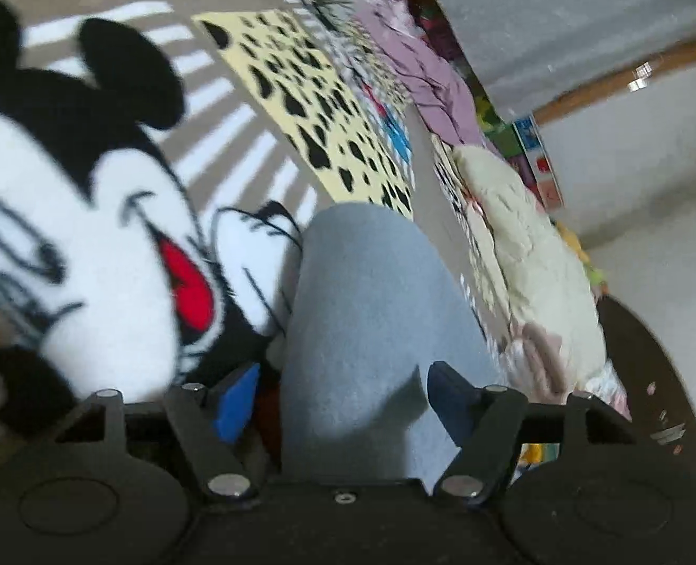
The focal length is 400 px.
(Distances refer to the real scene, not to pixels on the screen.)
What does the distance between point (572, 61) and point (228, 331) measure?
1.708m

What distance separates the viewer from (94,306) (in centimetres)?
10.4

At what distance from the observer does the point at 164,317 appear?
0.422 feet

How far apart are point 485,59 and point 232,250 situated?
1.578 m

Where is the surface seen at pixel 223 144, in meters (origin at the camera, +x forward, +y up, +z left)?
(0.197, 0.075, 0.068)

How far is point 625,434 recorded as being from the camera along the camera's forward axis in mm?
68

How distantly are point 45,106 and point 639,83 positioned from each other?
2.084 m

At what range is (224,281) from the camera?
0.163 meters

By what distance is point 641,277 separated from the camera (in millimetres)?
1497

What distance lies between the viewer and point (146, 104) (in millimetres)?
153

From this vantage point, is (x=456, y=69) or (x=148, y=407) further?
(x=456, y=69)

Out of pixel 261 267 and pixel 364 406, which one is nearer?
pixel 364 406

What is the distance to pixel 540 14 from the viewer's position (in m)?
1.156

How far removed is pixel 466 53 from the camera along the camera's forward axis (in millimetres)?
1334

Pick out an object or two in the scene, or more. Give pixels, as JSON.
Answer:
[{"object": "gray pants", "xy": [365, 319]}]

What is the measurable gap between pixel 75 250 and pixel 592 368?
1330mm

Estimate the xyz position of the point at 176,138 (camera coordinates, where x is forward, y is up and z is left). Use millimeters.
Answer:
(166, 69, 82)

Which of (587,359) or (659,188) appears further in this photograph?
(659,188)
